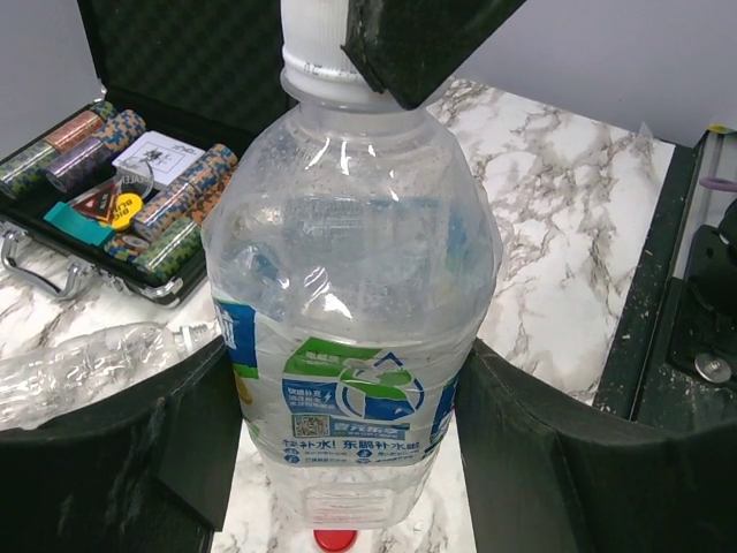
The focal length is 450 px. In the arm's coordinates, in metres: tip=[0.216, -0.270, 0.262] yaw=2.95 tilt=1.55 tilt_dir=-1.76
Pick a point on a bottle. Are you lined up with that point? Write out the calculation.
Bottle: pixel (351, 241)
Where the gripper would land if it went straight down: (352, 338)
Offset right in the image: about 0.003 m
Offset up in the image: about -0.013 m, ignoring height (the point only appears above the landing spot because of the viewpoint)
Image right, in the arm's axes = (cos(yaw), sin(yaw)) = (cos(2.95), sin(2.95)) = (-0.982, 0.190)
Image up, in the arm's axes = (-sin(yaw), cos(yaw)) = (-0.190, -0.982)
Move = offset right * image right + offset up * image up = 0.003 * (-0.982, 0.190) + (-0.013) * (-0.190, -0.982) = (0.000, 0.013) m
New position = tip + move = (0.216, -0.270) + (0.000, 0.013) = (0.216, -0.257) m
Distance to move = sqrt(0.000^2 + 0.013^2) = 0.013 m
Lined up (within 0.02 m)? 0.013 < 0.02, so yes
